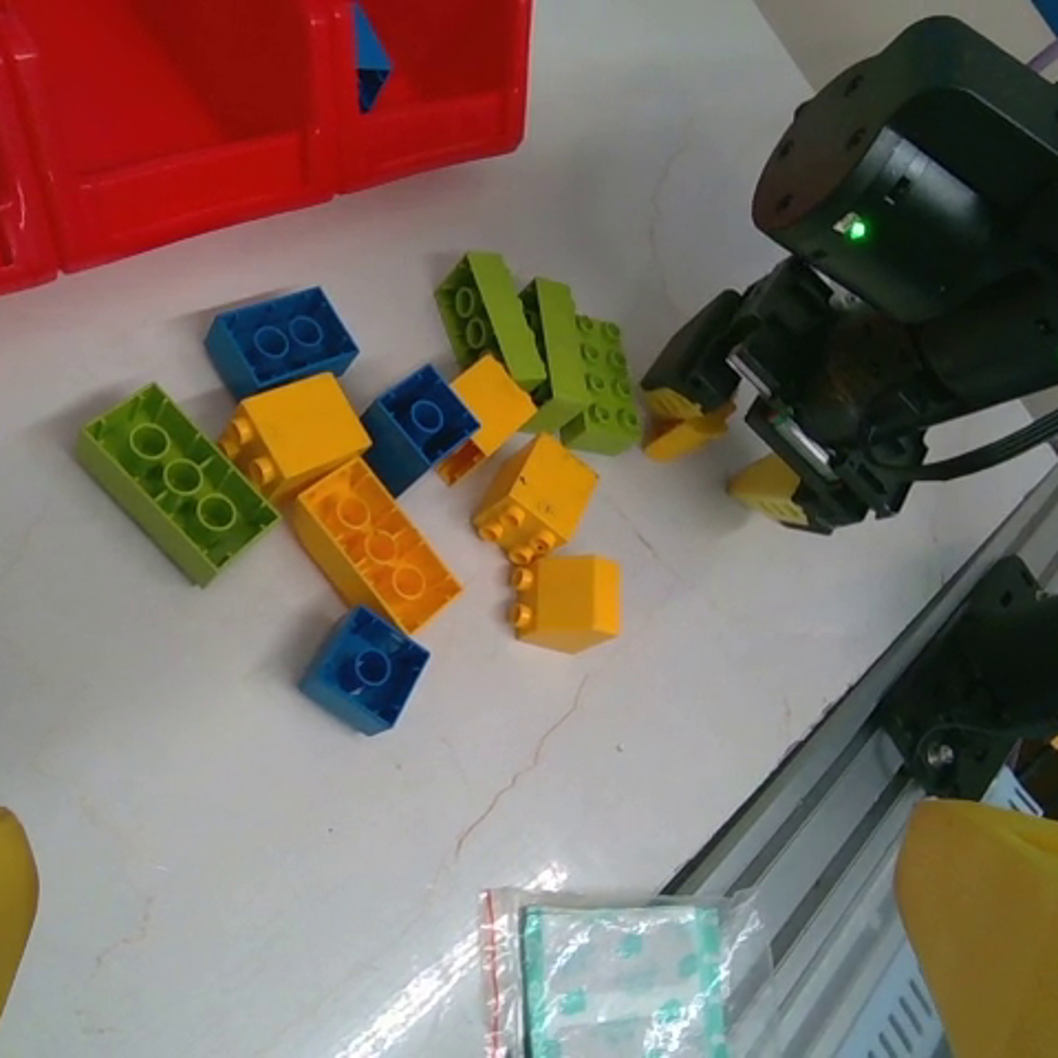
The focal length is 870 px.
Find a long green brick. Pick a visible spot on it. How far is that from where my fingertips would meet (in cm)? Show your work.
Where the fingertips would meet: at (463, 850), depth ~ 9.4 cm
Long green brick: at (179, 479), depth ~ 29.4 cm
Forward = object depth - fingertip depth = 29.4 - 9.4 = 20.0 cm
Right of the fingertips ~ -9.3 cm
Down from the fingertips ~ -5.1 cm
Straight-line distance = sqrt(forward**2 + right**2 + down**2) = sqrt(20.0**2 + (-9.3)**2 + (-5.1)**2) = 22.6 cm
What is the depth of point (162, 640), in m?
0.29
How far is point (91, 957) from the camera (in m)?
0.24
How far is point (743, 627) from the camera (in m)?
0.42
